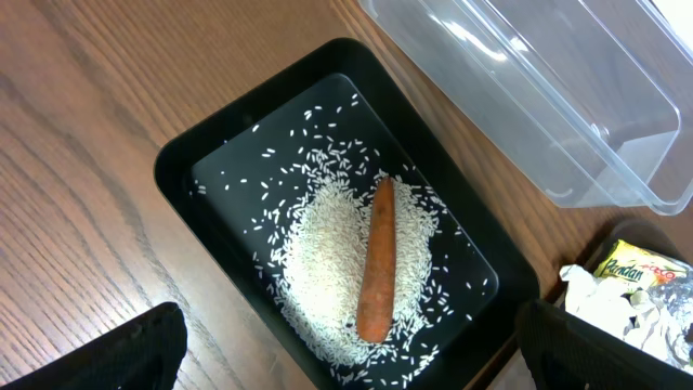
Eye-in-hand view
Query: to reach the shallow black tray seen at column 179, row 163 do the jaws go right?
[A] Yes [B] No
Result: [B] No
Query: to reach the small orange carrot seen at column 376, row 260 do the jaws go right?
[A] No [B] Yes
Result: [B] Yes
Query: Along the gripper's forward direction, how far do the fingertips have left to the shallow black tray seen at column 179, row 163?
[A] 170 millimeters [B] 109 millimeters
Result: [A] 170 millimeters
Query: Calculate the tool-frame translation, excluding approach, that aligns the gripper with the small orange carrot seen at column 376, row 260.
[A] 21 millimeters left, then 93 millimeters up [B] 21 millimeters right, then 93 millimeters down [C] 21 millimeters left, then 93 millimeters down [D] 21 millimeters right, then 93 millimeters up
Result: [B] 21 millimeters right, then 93 millimeters down
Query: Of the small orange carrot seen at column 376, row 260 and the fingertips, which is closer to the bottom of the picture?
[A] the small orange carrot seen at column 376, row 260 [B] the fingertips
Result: [B] the fingertips
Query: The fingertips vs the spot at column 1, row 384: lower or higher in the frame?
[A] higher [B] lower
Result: [A] higher
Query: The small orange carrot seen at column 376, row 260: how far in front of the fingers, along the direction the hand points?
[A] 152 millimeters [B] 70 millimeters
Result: [A] 152 millimeters
